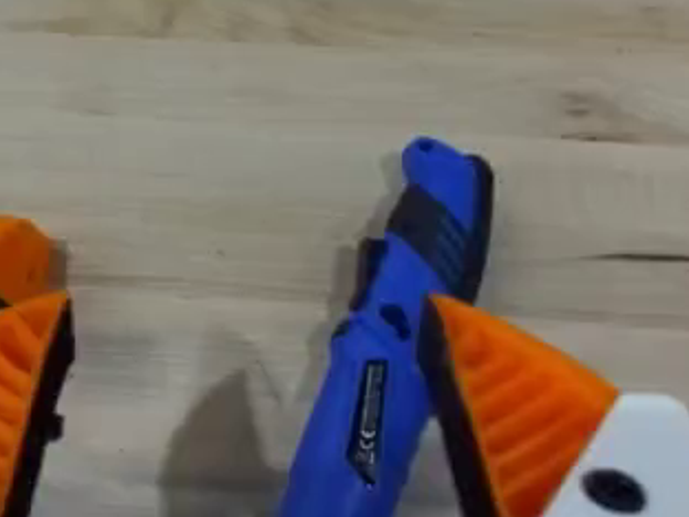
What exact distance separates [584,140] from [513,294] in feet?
0.279

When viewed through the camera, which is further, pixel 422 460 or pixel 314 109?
pixel 314 109

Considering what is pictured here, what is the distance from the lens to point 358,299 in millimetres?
332

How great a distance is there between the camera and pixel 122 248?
380 mm

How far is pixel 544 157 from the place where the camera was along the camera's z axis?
15.91 inches

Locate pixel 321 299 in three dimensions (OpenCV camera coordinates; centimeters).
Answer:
(-1.2, 1.9, 38.1)

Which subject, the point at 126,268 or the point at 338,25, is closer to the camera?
the point at 126,268

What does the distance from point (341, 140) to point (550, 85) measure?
107mm

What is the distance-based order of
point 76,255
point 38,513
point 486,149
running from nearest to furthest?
point 38,513
point 76,255
point 486,149

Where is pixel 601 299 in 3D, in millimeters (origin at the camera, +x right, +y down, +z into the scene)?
(116, 19, 390)

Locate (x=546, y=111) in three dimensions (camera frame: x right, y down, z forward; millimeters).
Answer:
(97, -72, 410)

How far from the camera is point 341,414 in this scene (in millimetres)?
305

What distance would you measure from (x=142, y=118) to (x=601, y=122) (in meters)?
0.225

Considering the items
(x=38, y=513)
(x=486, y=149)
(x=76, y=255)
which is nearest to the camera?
(x=38, y=513)

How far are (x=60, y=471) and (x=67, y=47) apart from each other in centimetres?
21.3

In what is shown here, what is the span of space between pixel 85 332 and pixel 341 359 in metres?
0.132

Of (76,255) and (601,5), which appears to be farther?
(601,5)

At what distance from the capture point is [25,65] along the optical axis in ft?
1.309

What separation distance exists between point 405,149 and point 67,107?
171 mm

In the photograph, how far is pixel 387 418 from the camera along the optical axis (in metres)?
0.305

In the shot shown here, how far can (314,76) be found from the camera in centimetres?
40.7

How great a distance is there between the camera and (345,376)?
0.311 m

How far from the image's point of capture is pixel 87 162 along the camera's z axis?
38.9 cm
